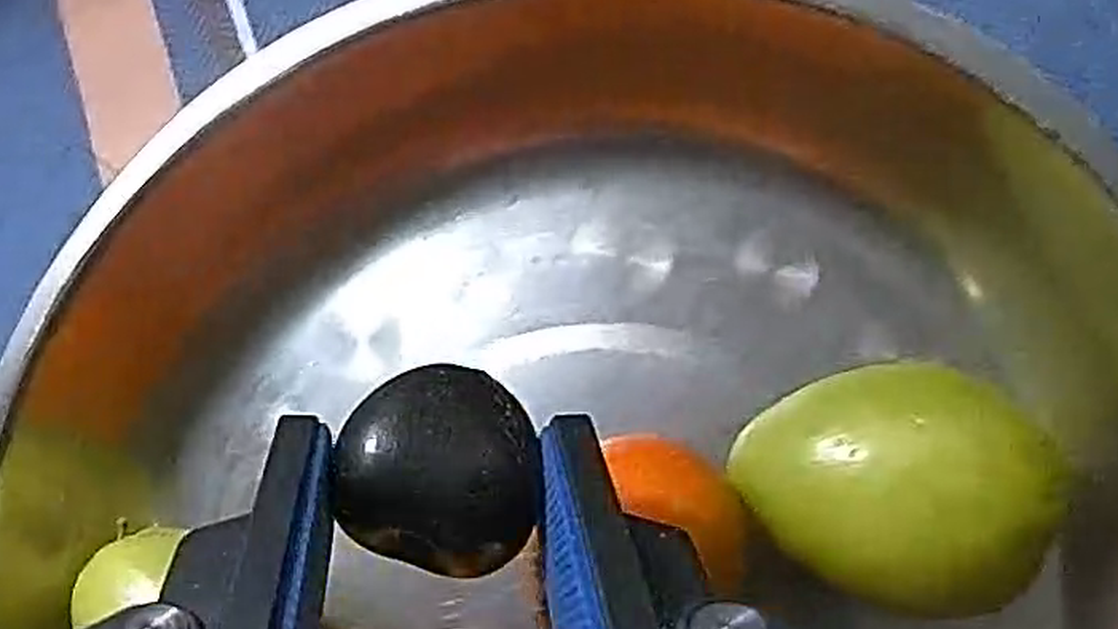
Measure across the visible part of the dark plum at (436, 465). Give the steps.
Physical size ≈ 2.7 cm
Opposite edges: (436, 364), (436, 573)
Apparent size = 573 − 364 = 209 px
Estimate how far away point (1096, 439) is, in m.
0.133
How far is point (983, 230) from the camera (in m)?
0.148
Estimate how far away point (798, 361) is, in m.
0.164
